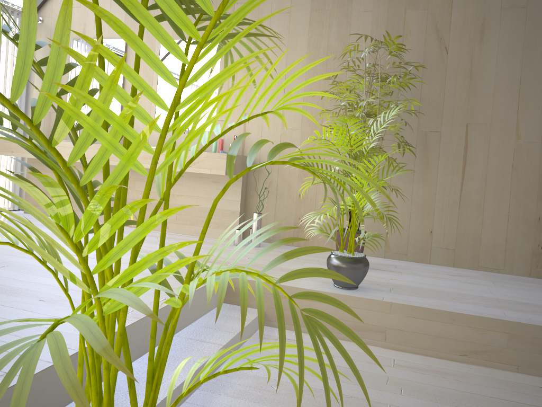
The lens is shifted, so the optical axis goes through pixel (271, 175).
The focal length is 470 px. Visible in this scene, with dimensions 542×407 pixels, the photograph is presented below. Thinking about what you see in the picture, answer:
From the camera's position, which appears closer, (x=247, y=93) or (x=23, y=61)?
(x=23, y=61)

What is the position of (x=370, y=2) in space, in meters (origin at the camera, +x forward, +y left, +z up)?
(3.99, -0.85, 1.47)

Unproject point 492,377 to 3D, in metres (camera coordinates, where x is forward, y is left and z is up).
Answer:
(2.36, -1.12, -1.02)

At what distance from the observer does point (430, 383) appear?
87.9 inches

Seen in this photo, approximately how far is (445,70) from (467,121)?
1.48 ft

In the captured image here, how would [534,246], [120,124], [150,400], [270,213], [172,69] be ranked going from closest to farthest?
[120,124] < [150,400] < [534,246] < [270,213] < [172,69]

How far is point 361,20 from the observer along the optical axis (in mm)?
4013

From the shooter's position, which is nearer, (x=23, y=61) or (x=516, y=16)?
(x=23, y=61)

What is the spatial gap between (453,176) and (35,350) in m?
3.74

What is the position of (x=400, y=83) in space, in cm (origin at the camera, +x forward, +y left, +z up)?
(332, -92, 65)

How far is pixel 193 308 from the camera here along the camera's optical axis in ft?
8.31

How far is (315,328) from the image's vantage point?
1.92 ft

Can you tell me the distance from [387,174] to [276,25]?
1.99m

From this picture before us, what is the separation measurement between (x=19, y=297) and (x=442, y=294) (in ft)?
7.68

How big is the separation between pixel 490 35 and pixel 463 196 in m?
1.30

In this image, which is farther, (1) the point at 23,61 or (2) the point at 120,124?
(2) the point at 120,124

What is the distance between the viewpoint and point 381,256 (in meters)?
3.96

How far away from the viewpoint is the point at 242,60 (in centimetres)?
64

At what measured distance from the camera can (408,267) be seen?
3633 mm

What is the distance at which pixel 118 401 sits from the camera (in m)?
1.68

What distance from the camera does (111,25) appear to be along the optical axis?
49 centimetres

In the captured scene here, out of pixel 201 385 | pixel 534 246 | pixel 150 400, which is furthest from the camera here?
pixel 534 246

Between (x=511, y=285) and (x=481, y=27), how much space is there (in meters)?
2.00
